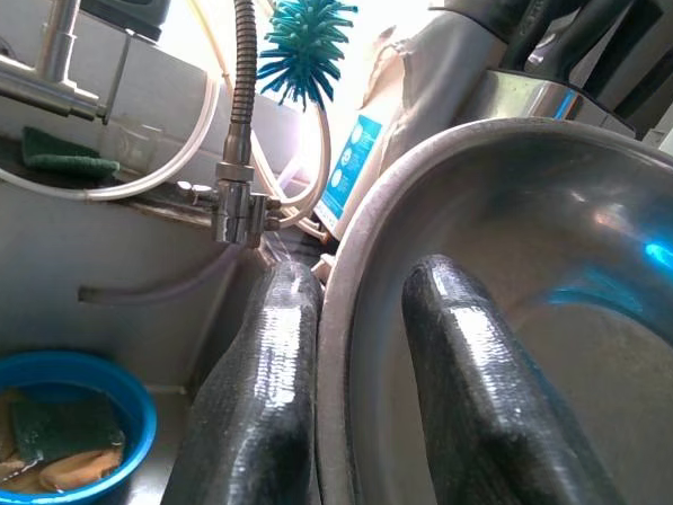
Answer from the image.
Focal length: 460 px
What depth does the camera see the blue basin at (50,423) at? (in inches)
About 15.4 in.
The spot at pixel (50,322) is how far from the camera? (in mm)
About 421 mm.
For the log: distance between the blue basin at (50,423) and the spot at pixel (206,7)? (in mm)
Around 385 mm, point to point.
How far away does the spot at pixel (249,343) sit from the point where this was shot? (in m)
It's 0.068 m away.
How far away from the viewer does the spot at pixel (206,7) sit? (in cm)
That's 35.3 cm.
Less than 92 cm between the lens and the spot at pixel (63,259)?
yes
